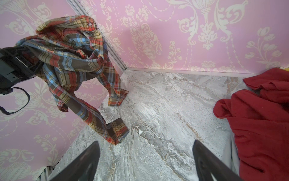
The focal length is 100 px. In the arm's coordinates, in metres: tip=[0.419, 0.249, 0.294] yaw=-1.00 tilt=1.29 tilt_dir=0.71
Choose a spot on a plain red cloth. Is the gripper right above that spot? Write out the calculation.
Plain red cloth: at (257, 117)
Where the gripper would land: (190, 179)
Error right in the image ≈ 0.180 m
Error up in the image ≈ 0.080 m
Image right, in the arm's axes = (cos(yaw), sin(yaw)) = (cos(-1.00), sin(-1.00)) = (0.540, -0.841)
Image up, in the arm's axes = (-sin(yaw), cos(yaw)) = (0.841, 0.540)
Move = error right * image right + error up * image up = 0.180 * (0.540, -0.841) + 0.080 * (0.841, 0.540) = (0.164, -0.108) m
Target = tip + move = (0.419, 0.249) + (0.164, -0.108) = (0.583, 0.141) m
Length of the move = sqrt(0.164^2 + (-0.108)^2) = 0.196 m
Lined up (within 0.02 m)? 0.196 >= 0.02, so no
